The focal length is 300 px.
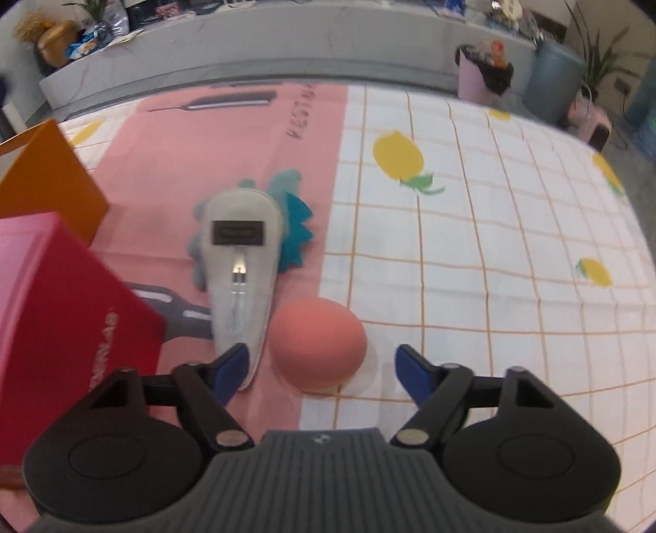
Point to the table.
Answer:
[492,254]

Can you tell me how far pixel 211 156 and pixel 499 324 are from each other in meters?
0.279

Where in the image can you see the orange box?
(44, 180)

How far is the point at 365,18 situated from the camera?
0.981 meters

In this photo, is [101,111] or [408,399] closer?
[408,399]

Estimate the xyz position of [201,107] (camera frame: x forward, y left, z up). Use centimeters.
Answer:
(30.3, 14.3, 19.9)

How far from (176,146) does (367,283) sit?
0.239m

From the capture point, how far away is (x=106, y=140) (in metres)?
0.295

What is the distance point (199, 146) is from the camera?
0.269 m

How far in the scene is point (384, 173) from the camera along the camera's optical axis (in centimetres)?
24.8

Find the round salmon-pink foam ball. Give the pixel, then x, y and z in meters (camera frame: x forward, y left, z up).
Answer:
(319, 343), at (0.115, 0.001, -0.025)

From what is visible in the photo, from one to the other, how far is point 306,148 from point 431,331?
0.189 metres

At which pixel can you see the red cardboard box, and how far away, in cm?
(61, 328), 9.3 cm

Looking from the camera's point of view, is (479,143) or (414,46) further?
(414,46)

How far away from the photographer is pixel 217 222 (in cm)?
17.4

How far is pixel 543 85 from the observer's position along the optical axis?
0.920 m

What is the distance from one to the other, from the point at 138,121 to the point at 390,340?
1.258ft

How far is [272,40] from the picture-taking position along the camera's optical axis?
1120 millimetres

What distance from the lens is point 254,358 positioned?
0.556 feet

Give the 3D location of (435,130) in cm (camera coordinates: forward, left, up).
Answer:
(27.5, -11.5, 14.8)

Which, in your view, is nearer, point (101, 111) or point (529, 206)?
point (529, 206)
